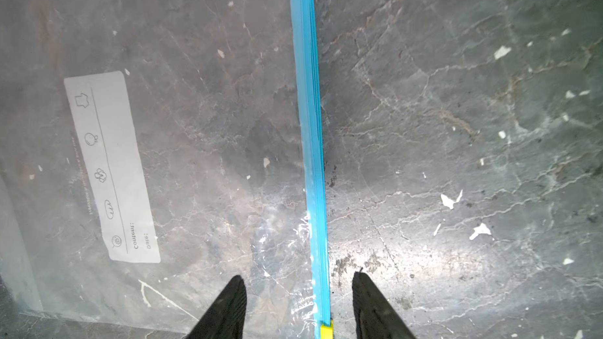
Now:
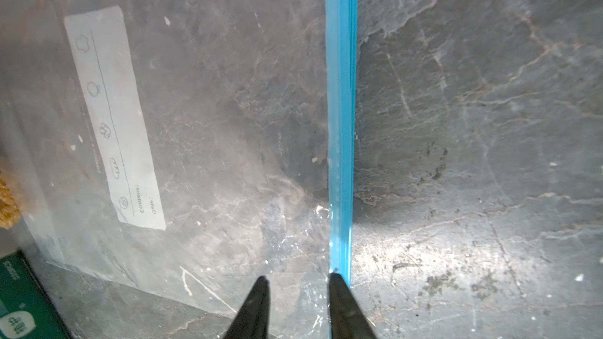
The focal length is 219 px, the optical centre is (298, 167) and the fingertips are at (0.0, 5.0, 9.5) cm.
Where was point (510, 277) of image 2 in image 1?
[386, 253]
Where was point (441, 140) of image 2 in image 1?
[331, 159]
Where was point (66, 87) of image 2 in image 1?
[61, 137]
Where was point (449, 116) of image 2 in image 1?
[334, 143]
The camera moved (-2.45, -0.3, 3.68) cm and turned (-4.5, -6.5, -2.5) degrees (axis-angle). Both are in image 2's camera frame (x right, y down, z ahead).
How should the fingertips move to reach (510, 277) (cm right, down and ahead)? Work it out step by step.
Match in image 1: (386, 253)
Lens distortion: small
Without the rotation = (386, 253) rotated by (4.5, 6.5, 2.5) degrees = (410, 242)
Disparity in x = 410 - 510 = -100 px
Pixels from centre = 410 - 298 = 112 px
Depth = (focal length * move right - pixels from centre * move ahead) / disparity = (219 * (-2.45) - 112 * 3.68) / (-100) = (-536.55 - 412.16) / (-100) = -948.71 / (-100) = 9.5 cm
Right of the camera ~ 9.2 cm
Down from the camera ~ 4.5 cm
From the fingertips = (right, down, depth) - fingertips = (9.2, 4.5, 9.5) - (0.0, 5.0, 9.5) = (9.2, -0.5, 0.0) cm
Between the fingers? no
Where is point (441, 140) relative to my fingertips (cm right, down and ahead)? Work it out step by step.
Match in image 1: (331, 159)
Lens distortion: small
Without the rotation = (331, 159) rotated by (4.5, 6.5, 2.5) degrees = (358, 143)
Disparity in x = 358 - 441 = -83 px
Pixels from centre = 358 - 298 = 60 px
Depth = (focal length * move right - pixels from centre * move ahead) / disparity = (219 * (-2.45) - 60 * 3.68) / (-83) = (-536.55 - 220.8) / (-83) = -757.35 / (-83) = 9.1 cm
Right of the camera = (x - centre x) * depth / focal length = (441 - 298) * 9.1 / 219 = 5.9 cm
Down from the camera = (y - centre y) * depth / focal length = (140 - 167) * 9.1 / 219 = -1.1 cm
From the fingertips = (right, down, depth) - fingertips = (5.9, -1.1, 9.1) - (0.0, 5.0, 9.5) = (5.9, -6.1, -0.4) cm
Between the fingers? no
